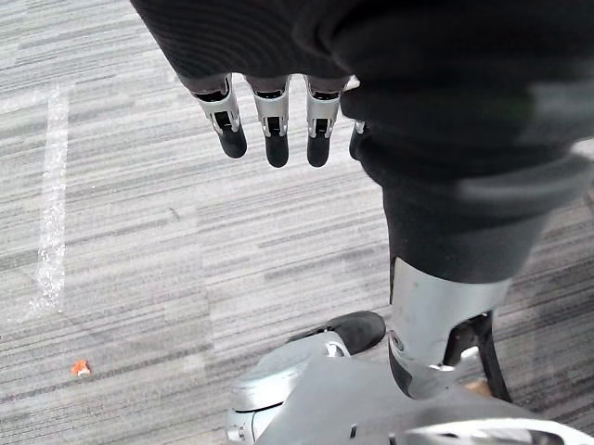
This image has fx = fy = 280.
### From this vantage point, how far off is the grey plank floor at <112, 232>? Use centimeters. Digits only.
62.7

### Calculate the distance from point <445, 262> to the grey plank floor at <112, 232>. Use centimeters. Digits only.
72.4

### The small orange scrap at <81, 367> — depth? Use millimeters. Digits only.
526

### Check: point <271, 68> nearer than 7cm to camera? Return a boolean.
False

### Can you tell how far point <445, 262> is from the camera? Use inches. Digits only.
2.8

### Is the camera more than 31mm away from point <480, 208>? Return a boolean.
True

